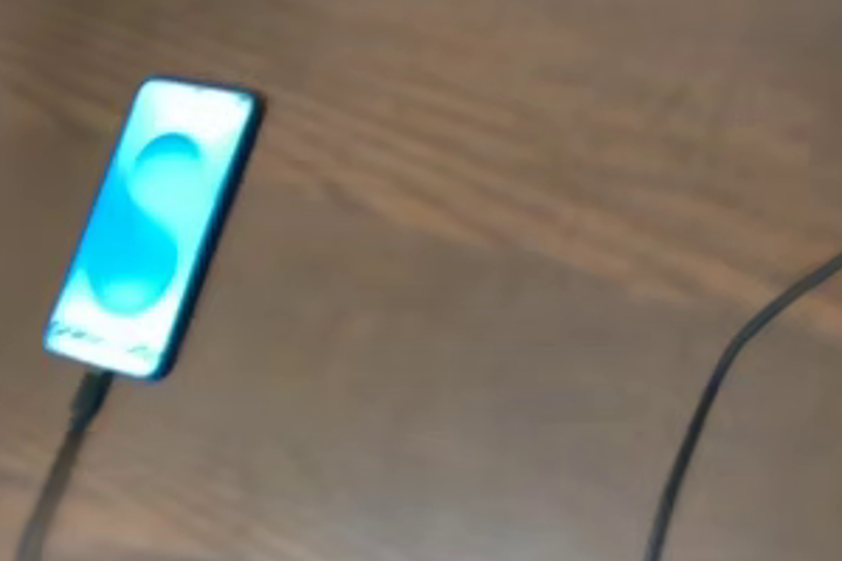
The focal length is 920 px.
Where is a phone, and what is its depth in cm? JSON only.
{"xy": [178, 162], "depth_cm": 47.9}
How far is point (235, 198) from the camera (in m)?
0.477
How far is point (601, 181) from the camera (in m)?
0.439
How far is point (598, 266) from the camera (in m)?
0.431
